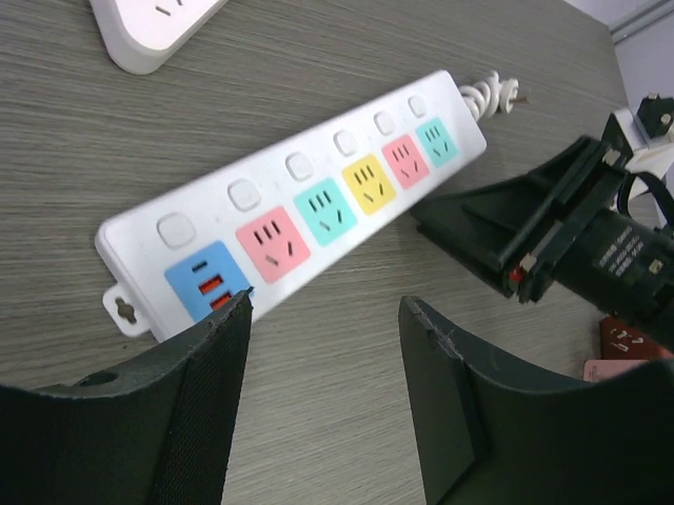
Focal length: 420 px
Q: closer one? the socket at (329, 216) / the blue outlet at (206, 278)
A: The blue outlet is closer to the camera.
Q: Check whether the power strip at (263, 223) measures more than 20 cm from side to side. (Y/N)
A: N
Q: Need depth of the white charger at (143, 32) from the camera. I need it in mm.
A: Its depth is about 211 mm.
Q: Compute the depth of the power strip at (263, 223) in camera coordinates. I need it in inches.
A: Close to 9.0 in.
